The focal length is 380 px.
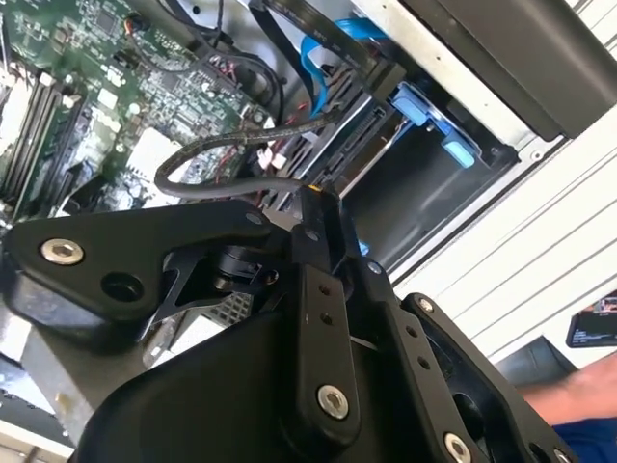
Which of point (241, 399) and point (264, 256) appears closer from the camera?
point (241, 399)

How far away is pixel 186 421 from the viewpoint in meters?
0.059

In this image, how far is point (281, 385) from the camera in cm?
7.2

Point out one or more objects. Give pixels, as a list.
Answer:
- black disk wire [231,188]

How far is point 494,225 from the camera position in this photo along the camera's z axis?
36.1 cm

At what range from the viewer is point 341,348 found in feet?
0.257

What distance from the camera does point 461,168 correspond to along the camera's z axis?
0.680 feet

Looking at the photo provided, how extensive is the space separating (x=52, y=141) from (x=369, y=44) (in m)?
0.296

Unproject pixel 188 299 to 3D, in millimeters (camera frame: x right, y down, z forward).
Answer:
(-33, 19, 106)

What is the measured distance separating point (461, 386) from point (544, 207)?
311mm

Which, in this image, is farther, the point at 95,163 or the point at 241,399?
the point at 95,163

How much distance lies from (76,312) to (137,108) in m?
0.293

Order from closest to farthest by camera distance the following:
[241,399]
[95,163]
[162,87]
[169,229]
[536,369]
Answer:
[241,399]
[169,229]
[162,87]
[95,163]
[536,369]

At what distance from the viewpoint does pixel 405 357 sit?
0.269 feet

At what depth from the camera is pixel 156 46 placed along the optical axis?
29.6 centimetres

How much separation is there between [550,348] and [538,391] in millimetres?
75

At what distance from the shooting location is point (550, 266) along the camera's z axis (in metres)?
0.379

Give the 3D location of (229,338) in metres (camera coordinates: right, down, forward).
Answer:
(-0.016, 0.022, 0.078)
